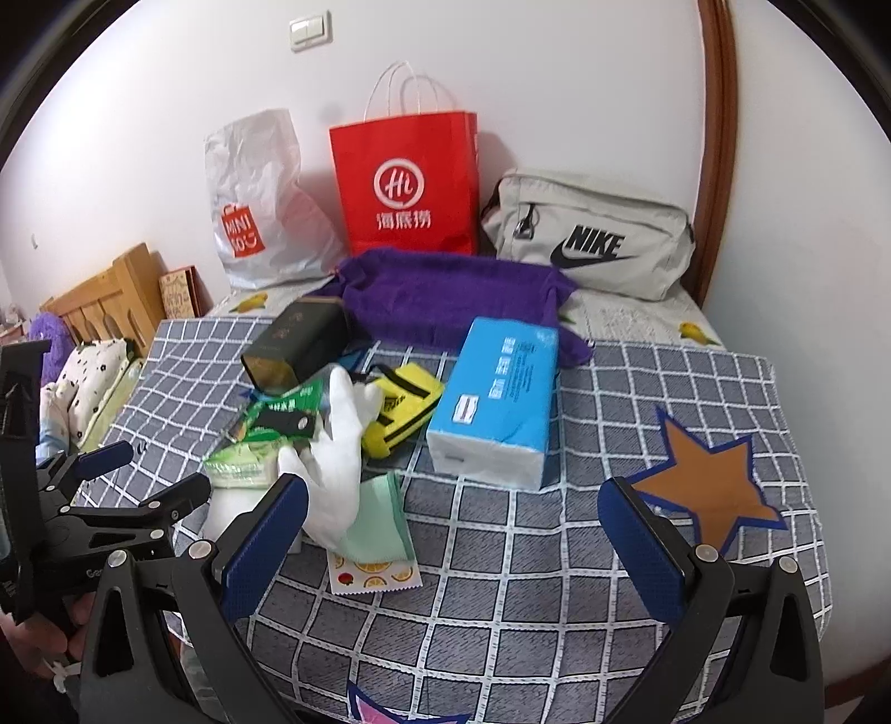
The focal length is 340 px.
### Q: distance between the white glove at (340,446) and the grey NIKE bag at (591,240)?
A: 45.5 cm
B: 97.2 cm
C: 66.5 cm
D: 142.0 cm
A

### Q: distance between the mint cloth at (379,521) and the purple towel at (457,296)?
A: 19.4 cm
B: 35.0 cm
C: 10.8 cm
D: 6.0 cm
B

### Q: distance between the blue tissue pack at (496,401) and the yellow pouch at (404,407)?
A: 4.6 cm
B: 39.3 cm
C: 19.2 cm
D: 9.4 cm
D

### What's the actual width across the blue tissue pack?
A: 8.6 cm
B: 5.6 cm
A

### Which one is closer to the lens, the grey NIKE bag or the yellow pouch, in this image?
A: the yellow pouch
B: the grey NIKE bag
A

